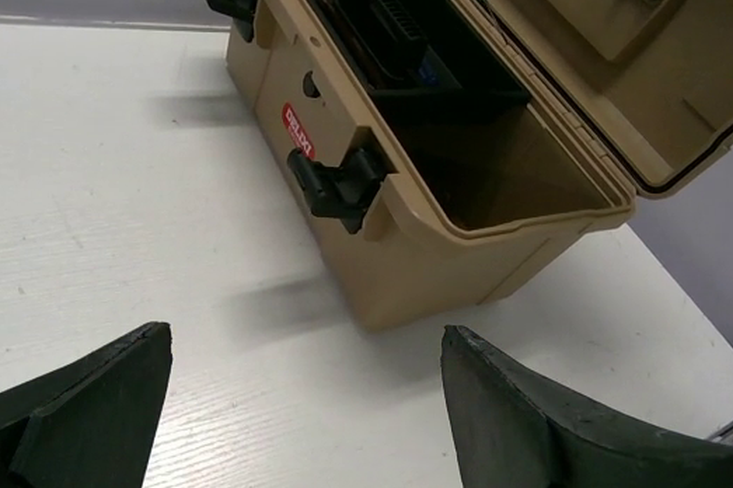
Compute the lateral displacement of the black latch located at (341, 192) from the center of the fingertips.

Right: 18 millimetres.

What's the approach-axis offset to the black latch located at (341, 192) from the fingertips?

241 millimetres.

